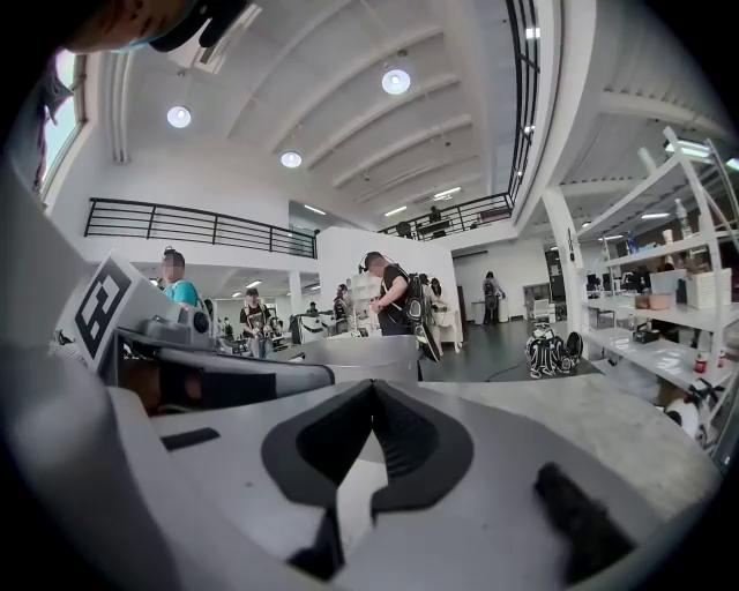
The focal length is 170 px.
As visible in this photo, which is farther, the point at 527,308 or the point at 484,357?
the point at 527,308

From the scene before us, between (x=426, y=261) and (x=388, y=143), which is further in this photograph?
(x=388, y=143)

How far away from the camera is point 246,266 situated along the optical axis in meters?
3.748

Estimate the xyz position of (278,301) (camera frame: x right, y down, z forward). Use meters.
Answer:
(-4.166, 0.303, 7.166)

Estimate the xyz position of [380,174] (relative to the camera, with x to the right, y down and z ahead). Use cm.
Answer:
(29.5, -475.2, 608.5)

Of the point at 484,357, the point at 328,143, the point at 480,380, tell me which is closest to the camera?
the point at 480,380

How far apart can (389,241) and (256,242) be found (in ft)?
11.420

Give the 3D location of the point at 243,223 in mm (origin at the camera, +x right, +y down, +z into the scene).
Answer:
(-3422, -1892, 3779)

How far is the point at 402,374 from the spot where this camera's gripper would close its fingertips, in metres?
0.226

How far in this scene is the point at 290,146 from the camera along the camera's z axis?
4.212 m

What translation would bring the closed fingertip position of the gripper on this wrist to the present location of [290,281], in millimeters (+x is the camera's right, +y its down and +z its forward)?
(-2366, -455, 4617)

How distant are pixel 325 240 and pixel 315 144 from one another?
10.612 feet

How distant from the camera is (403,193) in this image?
7286 mm

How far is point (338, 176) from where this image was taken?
5.999 meters

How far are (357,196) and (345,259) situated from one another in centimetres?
434.7

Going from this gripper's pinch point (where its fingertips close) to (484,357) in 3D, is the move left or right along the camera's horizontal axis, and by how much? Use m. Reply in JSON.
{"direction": "right", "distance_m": 1.870}

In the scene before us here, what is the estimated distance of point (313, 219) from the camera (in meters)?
6.670

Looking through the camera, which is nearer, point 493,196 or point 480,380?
point 480,380

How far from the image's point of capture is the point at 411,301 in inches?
58.69

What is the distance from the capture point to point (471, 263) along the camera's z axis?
200.30 inches

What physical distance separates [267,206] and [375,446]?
5913 mm

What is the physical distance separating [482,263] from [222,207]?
753.3 cm

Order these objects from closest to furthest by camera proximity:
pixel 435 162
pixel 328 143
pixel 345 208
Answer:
pixel 328 143, pixel 435 162, pixel 345 208

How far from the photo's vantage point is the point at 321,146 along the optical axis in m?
4.504

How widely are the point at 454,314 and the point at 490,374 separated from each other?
4.272 feet

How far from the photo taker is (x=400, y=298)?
4.967 feet

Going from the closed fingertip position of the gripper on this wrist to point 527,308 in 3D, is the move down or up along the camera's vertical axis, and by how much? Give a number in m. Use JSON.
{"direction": "down", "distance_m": 0.361}
